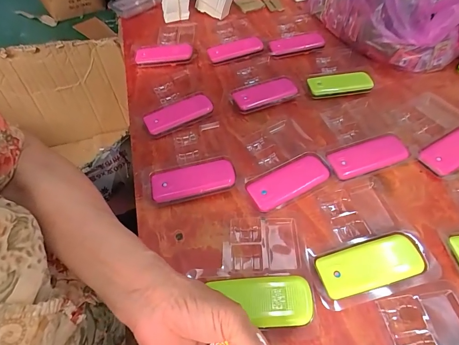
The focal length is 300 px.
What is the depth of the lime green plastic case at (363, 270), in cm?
30.7
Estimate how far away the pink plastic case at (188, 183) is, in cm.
37.7
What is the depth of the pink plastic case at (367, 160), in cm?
39.7
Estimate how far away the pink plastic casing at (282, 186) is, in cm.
37.1
